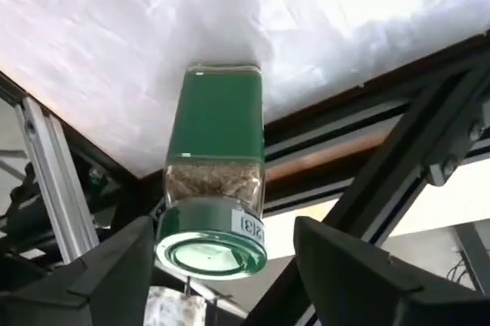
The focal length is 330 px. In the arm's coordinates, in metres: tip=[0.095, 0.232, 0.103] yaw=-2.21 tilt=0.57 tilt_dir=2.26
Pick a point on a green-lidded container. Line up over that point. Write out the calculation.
Green-lidded container: at (209, 246)
Where the gripper would land: (231, 204)
Offset right in the picture ~ -0.006 m
Offset up in the picture ~ -0.013 m
Picture right, in the arm's axes = (cos(yaw), sin(yaw)) = (cos(-2.21), sin(-2.21)) = (-0.597, -0.803)
Picture up, in the arm's axes = (-sin(yaw), cos(yaw)) = (0.803, -0.597)
Move = offset right * picture right + offset up * picture up = -0.006 * (-0.597, -0.803) + (-0.013) * (0.803, -0.597) = (-0.007, 0.013) m
New position = tip + move = (0.095, 0.232) + (-0.007, 0.013) = (0.088, 0.245) m
Length of the move = sqrt((-0.007)**2 + 0.013**2) = 0.015 m
Lined up already (within 0.02 m)? 0.015 < 0.02, so yes
